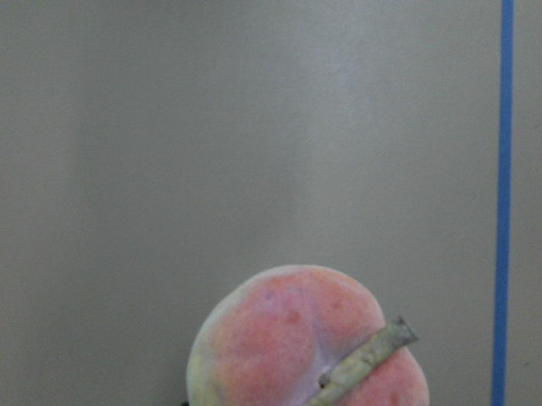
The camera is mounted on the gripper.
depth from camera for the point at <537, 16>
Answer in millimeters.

315 millimeters.

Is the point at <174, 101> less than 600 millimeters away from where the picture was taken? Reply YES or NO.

YES.

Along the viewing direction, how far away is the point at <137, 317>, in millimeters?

272 millimeters.

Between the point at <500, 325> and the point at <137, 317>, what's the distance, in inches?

10.3 inches.

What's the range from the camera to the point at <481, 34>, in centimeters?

31.1 centimeters.

